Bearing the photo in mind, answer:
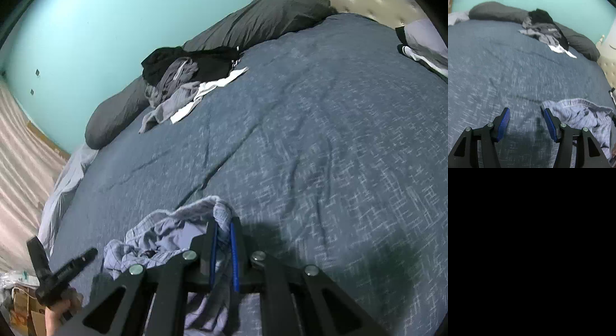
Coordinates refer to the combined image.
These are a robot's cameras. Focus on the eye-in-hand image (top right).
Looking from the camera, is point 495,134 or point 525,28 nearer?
point 495,134

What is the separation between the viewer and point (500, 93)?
5.71 inches

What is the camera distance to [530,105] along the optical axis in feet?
0.52

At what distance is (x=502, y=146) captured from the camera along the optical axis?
8.9 cm

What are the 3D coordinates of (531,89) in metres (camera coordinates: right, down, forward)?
(-0.002, 0.013, 0.180)

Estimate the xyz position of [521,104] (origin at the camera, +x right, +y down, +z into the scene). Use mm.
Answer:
(-20, 41, 151)

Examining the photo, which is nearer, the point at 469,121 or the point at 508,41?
the point at 469,121

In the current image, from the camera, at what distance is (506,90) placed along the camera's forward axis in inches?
6.09

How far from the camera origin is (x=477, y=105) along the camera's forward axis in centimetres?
11.1

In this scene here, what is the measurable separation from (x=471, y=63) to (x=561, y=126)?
225mm

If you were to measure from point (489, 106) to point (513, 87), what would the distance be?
0.213ft

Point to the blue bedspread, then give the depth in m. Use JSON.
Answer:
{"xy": [500, 67], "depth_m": 0.182}

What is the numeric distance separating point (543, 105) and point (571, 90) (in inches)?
5.42

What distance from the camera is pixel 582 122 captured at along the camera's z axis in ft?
0.51

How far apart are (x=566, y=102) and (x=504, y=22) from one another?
790 mm

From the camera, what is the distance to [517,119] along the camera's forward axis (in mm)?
130

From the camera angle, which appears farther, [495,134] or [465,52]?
[465,52]

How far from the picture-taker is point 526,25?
577 mm

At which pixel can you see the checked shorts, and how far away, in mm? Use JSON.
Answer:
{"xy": [582, 116], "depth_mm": 167}
